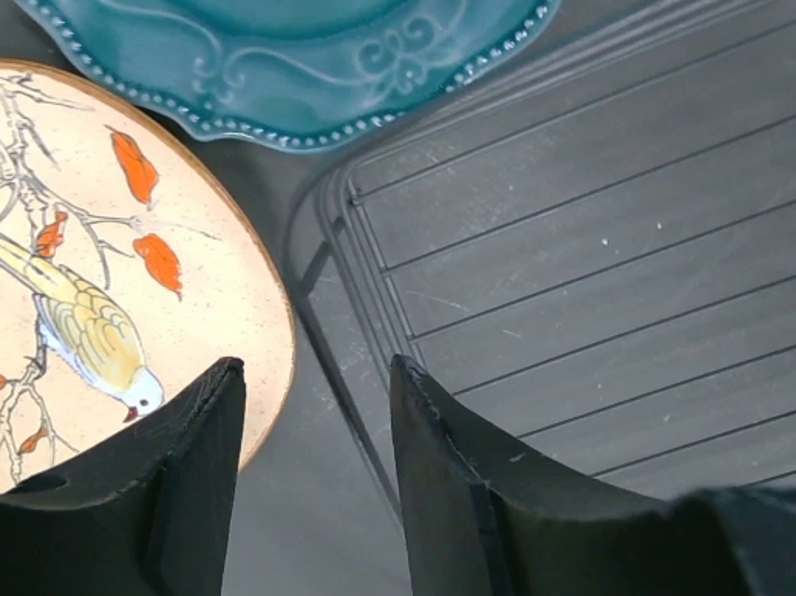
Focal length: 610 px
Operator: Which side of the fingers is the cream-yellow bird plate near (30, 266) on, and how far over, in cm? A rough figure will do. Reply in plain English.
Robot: Compared with the fingertips, the cream-yellow bird plate near (30, 266) sits off to the side by 11 centimeters left.
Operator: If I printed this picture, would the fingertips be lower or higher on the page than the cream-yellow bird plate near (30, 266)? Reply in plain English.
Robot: The fingertips are lower in the picture.
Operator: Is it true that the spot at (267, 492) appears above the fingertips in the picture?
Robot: No.
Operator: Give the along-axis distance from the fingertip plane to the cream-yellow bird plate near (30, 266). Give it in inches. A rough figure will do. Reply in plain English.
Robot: Only counting the approach direction, the cream-yellow bird plate near (30, 266) is forward of the fingertip plane by 3 inches.
